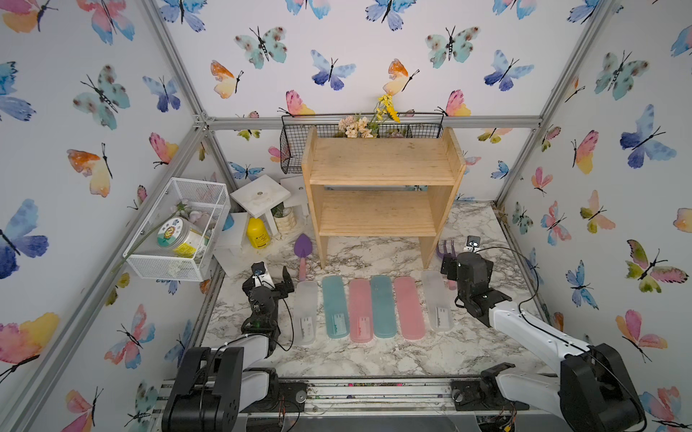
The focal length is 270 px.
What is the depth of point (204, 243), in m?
0.691
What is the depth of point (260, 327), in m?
0.699
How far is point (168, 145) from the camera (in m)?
0.826
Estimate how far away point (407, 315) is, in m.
0.911
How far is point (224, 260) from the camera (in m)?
1.027
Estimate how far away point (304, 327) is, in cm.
86.8
